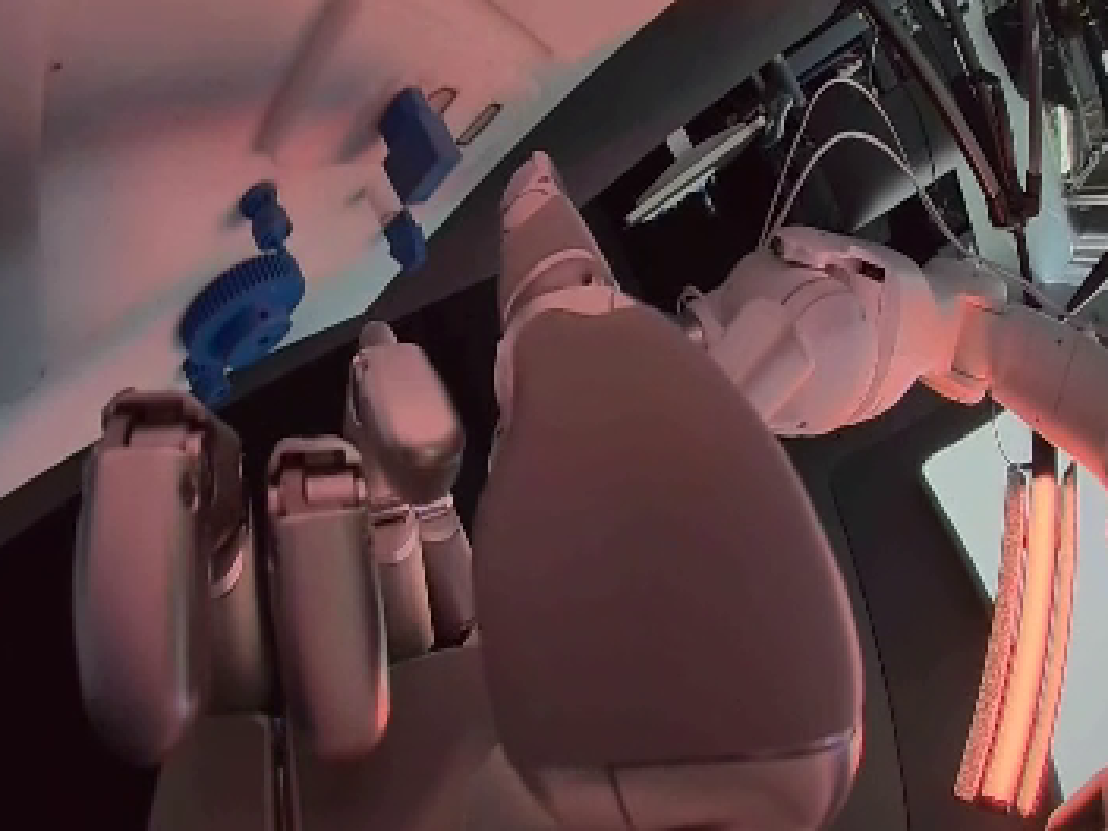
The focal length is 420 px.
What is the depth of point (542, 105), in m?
0.209
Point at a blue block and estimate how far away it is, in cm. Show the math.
Position in the image: (420, 152)
Opposite edges: (389, 159), (449, 129)
Span in the image = sqrt((449 - 389)^2 + (159 - 129)^2) = 67 px
Actual span: about 2.0 cm
Distance from the camera = focal length * actual span / span in the image = 420 * 2.0 / 67 = 12.5 cm
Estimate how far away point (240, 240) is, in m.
0.141
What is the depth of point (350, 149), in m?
0.131
